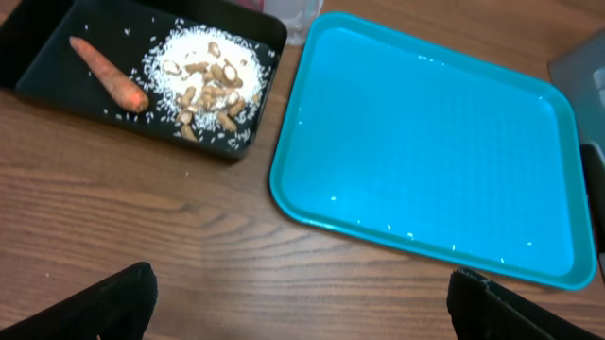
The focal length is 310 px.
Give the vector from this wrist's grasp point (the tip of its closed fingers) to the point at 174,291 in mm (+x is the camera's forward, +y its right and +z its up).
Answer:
(194, -121, -80)

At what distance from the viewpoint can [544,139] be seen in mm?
446

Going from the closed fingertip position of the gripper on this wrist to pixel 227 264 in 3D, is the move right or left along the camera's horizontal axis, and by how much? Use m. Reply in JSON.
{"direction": "left", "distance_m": 0.075}

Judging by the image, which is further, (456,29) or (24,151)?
(456,29)

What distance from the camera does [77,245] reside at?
28.5cm

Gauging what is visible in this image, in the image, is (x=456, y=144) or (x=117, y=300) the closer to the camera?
(x=117, y=300)

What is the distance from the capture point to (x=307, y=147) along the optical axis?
364 mm

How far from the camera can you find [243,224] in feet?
1.06

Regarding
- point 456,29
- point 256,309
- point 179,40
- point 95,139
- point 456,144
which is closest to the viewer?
point 256,309

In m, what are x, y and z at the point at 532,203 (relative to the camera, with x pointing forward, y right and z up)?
(0.402, 0.303, -0.043)

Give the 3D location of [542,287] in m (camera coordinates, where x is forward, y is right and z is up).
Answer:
(0.367, 0.288, -0.141)

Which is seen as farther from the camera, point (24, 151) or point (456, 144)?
point (456, 144)

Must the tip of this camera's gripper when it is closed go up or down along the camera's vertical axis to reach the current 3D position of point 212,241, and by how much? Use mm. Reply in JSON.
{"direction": "down", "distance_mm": 38}

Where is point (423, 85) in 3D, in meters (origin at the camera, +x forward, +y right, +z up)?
(0.433, 0.170, 0.121)

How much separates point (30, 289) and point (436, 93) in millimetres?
506

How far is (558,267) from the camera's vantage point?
1.240 ft

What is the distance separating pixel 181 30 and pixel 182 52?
1.35 inches

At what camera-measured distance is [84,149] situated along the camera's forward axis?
0.31 meters

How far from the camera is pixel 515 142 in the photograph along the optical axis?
0.43 m

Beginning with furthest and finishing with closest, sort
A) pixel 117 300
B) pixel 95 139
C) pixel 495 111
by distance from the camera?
pixel 495 111, pixel 95 139, pixel 117 300

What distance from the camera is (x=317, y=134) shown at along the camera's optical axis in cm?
37.3

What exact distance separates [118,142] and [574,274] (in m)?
0.56

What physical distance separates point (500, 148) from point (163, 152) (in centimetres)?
43.5

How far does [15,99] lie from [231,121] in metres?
0.22

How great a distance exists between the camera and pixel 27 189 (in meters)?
0.29

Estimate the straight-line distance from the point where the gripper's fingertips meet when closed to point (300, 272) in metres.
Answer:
0.23

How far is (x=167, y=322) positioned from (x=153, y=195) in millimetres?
122
